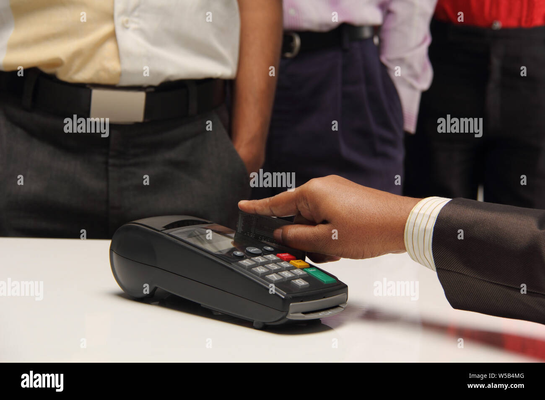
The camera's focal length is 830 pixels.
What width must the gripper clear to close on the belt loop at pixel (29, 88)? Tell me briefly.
Width-wise, the belt loop at pixel (29, 88) comes in at 12 mm.
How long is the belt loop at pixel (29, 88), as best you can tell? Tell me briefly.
The longest visible dimension of the belt loop at pixel (29, 88) is 46 mm.
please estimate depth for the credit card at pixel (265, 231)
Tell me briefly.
In this image, the depth of the credit card at pixel (265, 231) is roughly 682 mm.
